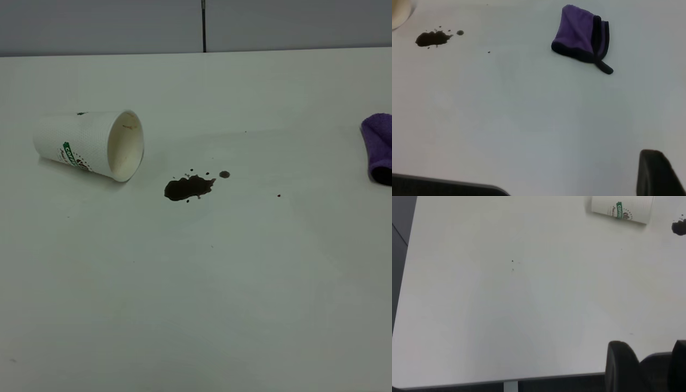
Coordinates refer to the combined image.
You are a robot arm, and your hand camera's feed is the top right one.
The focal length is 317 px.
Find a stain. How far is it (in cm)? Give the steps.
Pixel: (432, 38)
Edge pixels: (416, 40), (451, 36)
Size in pixels = √((451 - 416)² + (40 - 36)²) = 35 px
Physical size ≈ 6.6 cm
Depth = focal length × physical size / size in pixels = 317 × 6.6 / 35 = 59.8 cm
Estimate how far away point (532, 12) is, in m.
0.66
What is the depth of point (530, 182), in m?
0.47
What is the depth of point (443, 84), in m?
0.56
